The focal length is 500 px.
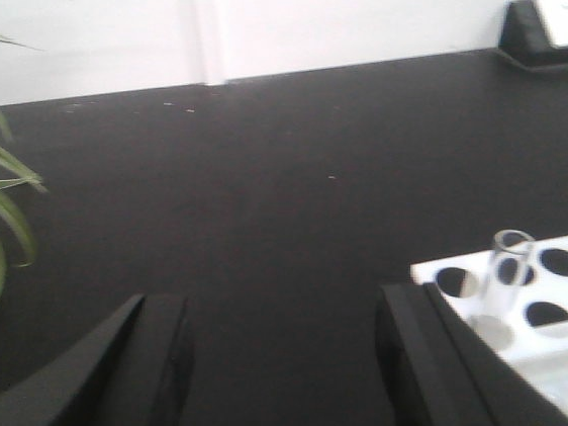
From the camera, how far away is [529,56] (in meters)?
0.693

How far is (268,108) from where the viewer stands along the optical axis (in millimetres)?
643

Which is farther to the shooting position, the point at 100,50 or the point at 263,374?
the point at 100,50

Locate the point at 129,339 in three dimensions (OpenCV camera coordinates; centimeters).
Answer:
(-3.0, 2.4, 9.7)

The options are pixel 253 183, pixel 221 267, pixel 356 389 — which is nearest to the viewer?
pixel 356 389

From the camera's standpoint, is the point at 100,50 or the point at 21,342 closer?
the point at 21,342

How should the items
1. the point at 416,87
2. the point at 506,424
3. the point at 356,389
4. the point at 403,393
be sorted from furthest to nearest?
the point at 416,87 > the point at 356,389 > the point at 403,393 > the point at 506,424

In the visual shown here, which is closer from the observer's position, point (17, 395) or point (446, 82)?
point (17, 395)

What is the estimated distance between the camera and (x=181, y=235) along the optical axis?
1.499 ft

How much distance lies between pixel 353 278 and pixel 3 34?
56.0 centimetres

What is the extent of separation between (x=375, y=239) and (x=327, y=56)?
1.264ft

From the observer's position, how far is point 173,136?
600 millimetres

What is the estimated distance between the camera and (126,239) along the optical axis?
17.97 inches

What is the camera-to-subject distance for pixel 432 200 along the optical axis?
1.573 ft

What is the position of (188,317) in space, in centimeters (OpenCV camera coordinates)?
(-7.2, 7.9, 38.2)

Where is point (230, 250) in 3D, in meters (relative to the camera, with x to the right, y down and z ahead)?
(-0.046, 0.033, 0.438)

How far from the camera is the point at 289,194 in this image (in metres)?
0.497

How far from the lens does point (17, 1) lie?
2.038 feet

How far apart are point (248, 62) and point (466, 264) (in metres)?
0.519

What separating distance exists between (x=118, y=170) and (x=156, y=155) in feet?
0.147

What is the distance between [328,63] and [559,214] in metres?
0.402

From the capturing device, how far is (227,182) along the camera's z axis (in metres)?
0.518

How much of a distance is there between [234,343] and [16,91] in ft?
1.755
